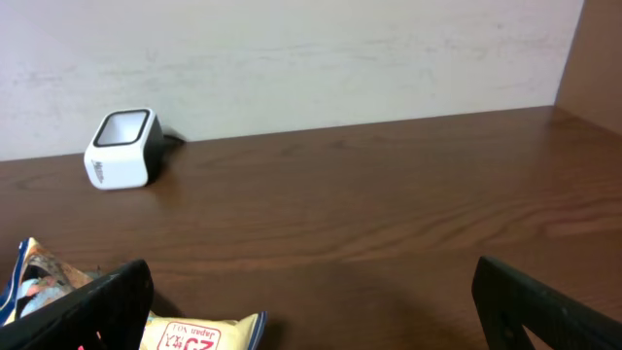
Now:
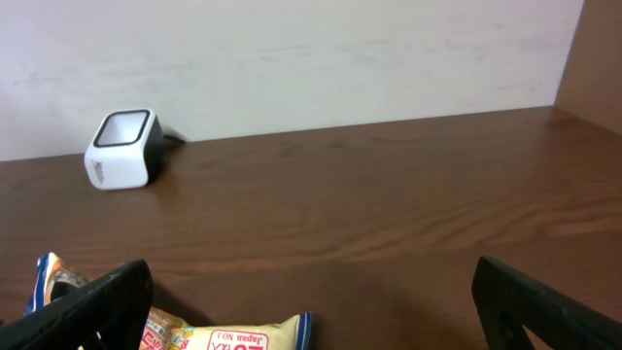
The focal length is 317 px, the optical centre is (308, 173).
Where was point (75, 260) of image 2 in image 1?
[73, 259]
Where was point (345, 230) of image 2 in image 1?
[345, 230]
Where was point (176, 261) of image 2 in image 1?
[175, 260]
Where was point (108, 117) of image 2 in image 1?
[108, 116]
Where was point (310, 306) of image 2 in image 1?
[309, 306]
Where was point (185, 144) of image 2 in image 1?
[185, 144]
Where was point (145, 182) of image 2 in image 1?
[145, 182]
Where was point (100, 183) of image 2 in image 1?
[100, 183]
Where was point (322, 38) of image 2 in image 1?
[321, 37]
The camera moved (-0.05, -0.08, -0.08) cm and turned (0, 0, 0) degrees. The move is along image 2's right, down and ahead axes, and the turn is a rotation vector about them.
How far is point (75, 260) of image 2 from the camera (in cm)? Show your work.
In image 1: (73, 259)
Lens distortion: small
Corrected for the turn = (73, 259) rotated by (0, 0, 0) degrees = (73, 259)
Parallax in x = 73 - 75 = -2 px, too small to triangulate
Depth by eye ~ 34.5 cm
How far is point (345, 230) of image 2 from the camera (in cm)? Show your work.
In image 1: (345, 230)
Lens distortion: small
Corrected for the turn = (345, 230) rotated by (0, 0, 0) degrees = (345, 230)
Parallax in x = 345 - 345 = 0 px, too small to triangulate
Depth by eye ~ 34.7 cm
